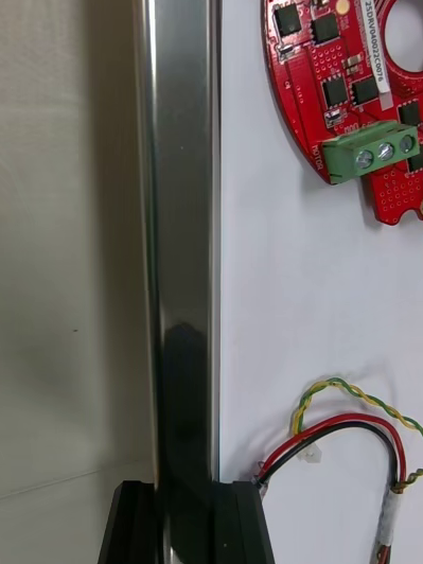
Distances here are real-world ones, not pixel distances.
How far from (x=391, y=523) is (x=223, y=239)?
141 mm

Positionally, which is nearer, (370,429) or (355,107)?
(355,107)

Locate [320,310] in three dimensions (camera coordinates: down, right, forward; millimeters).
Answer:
(9, 33, 129)

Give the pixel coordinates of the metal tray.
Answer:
(181, 164)

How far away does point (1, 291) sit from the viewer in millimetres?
95

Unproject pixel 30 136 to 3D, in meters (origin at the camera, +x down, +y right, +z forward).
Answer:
(-0.031, -0.039, 0.088)

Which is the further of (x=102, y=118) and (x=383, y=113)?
(x=383, y=113)

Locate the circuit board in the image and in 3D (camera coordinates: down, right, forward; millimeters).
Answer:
[368,69], at (-56, 41, 113)

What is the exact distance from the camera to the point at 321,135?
4.40 inches

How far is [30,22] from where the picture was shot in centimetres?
8.3

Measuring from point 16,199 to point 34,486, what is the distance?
78mm

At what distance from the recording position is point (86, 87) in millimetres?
90

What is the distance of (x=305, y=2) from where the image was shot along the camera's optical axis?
104mm

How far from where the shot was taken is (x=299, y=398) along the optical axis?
5.35 inches

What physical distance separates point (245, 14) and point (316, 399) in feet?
0.367

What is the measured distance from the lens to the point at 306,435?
0.458 ft

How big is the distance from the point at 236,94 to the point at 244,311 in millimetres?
57

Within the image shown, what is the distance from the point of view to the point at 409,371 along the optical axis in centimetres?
15.0
